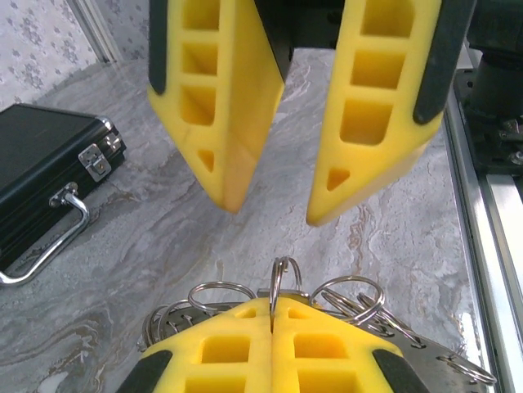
Suppose I mirror this picture across its horizontal axis. Would the metal handle at (66, 196) then appear on the right or left?
Answer:
Left
For someone standing in front of the camera and facing it, is the metal handle at (66, 196) to their right or left?
Answer:
Right
